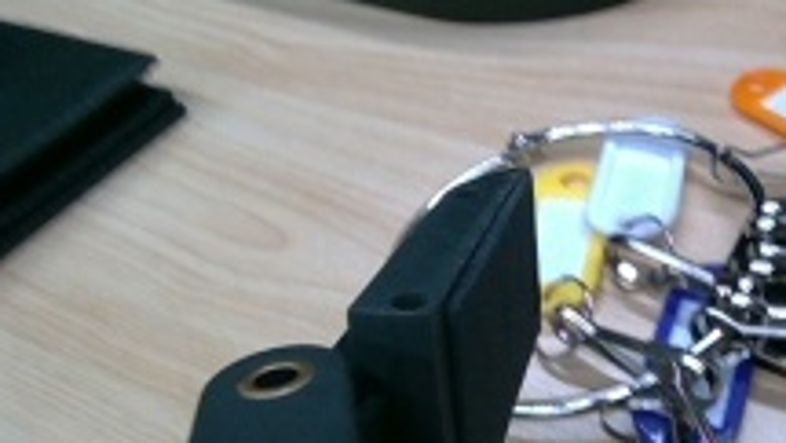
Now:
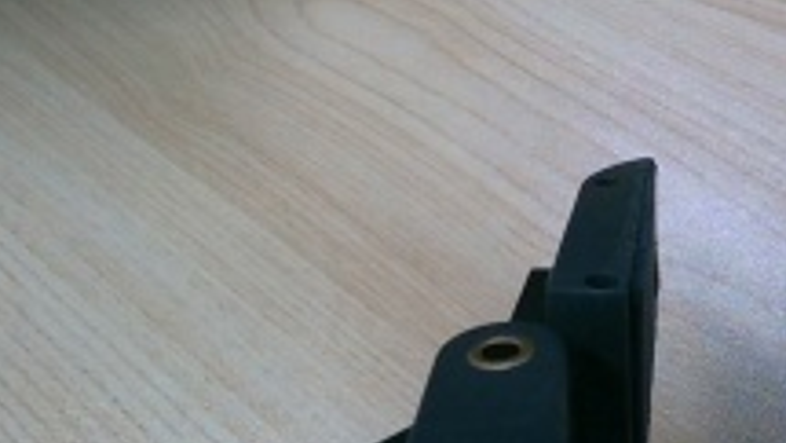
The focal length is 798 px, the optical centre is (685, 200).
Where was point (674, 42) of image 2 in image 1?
[320, 137]
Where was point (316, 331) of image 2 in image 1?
out of view
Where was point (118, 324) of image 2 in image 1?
out of view
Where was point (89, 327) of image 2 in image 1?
out of view
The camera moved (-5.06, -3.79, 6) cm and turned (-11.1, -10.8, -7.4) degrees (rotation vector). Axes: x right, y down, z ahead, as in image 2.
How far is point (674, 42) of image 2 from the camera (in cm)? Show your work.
Same point in image 1: (320, 137)
Lens distortion: small
With the camera's turn undone = (320, 137) rotated by (11.1, 10.8, 7.4) degrees = (499, -50)
Shift in x = 499 − 674 = -175 px
Pixels from centre = 499 − 685 = -186 px
Depth = (focal length × move right − pixels from centre × move ahead) ÷ shift = (798 × (-5.06) − (-186) × 6) ÷ (-175) = (-4037.88 − (-1116)) ÷ (-175) = -2921.88 ÷ (-175) = 16.7 cm
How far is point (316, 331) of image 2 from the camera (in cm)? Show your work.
Same point in image 1: out of view, so can't triangulate
Depth by eye ≈ 13.5 cm
